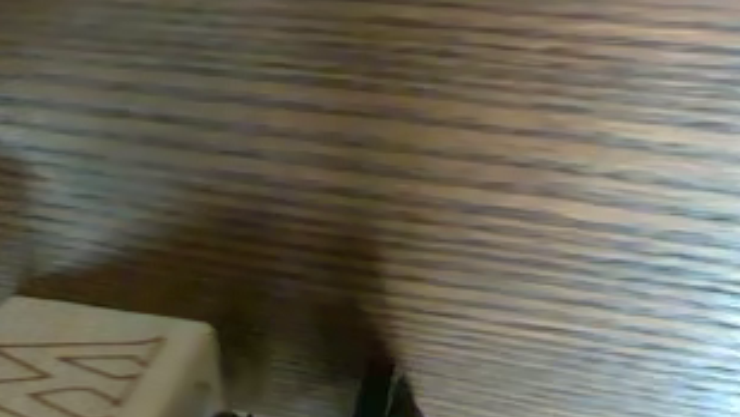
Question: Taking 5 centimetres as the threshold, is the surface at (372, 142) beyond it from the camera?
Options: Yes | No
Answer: Yes

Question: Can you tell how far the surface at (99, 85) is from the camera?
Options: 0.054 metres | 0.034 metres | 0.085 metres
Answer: 0.085 metres

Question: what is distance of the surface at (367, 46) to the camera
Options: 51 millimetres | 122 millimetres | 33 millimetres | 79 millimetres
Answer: 79 millimetres

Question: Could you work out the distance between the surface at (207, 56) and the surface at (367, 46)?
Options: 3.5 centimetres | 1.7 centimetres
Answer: 1.7 centimetres

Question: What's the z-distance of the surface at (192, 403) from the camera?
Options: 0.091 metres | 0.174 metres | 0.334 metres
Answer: 0.091 metres

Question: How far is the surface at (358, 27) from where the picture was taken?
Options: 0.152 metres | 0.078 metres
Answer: 0.078 metres

